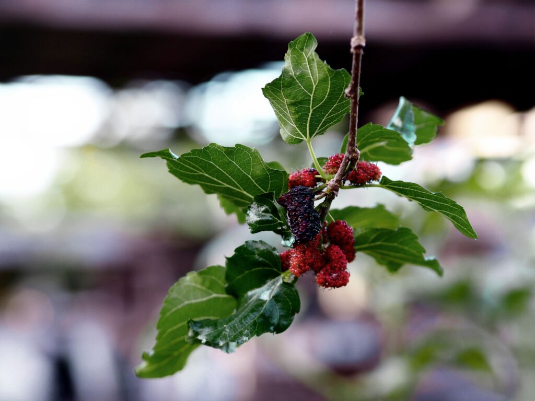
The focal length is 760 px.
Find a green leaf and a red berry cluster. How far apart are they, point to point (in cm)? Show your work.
Green leaf: at (227, 172), depth ≈ 31.5 cm
Red berry cluster: at (324, 255), depth ≈ 31.5 cm
Difference across the image ≈ 5.3 cm
Depth difference = 31.5 - 31.5 = 0.0 cm
Distance = √(difference across the image² + depth difference²) = √(5.3² + 0.0²) = 5.3 cm
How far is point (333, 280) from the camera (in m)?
0.31
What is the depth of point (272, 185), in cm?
32.1
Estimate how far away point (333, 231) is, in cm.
32.3
